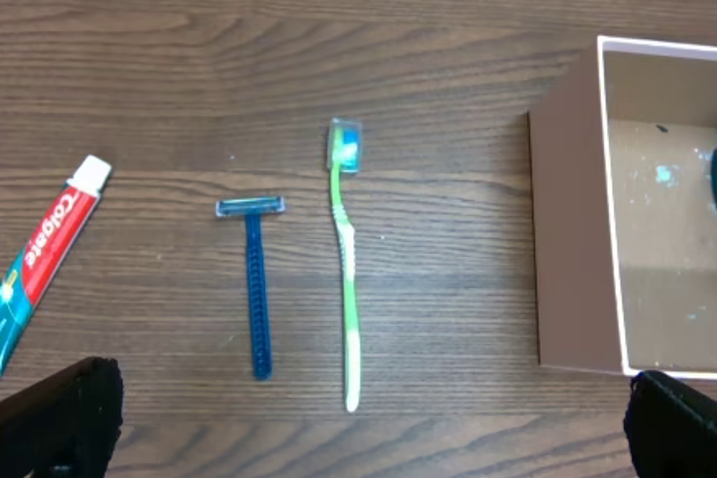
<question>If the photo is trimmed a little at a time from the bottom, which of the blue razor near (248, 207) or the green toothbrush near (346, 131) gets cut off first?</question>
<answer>The blue razor.</answer>
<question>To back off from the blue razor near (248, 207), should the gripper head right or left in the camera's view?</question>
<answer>Right.</answer>
